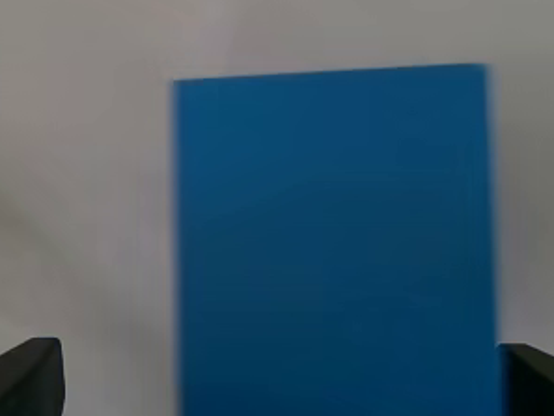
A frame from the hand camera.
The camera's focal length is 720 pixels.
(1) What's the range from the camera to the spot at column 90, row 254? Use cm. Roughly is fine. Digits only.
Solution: 14
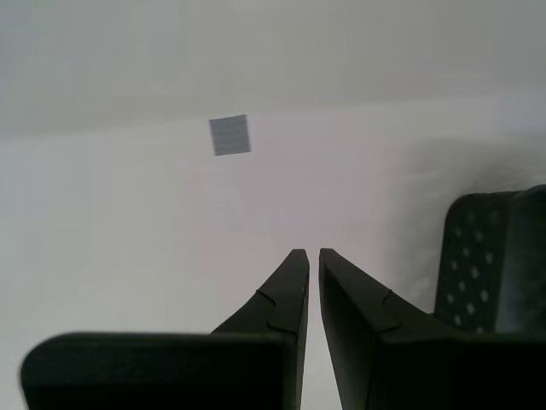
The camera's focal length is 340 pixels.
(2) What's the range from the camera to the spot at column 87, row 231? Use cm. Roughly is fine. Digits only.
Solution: 21
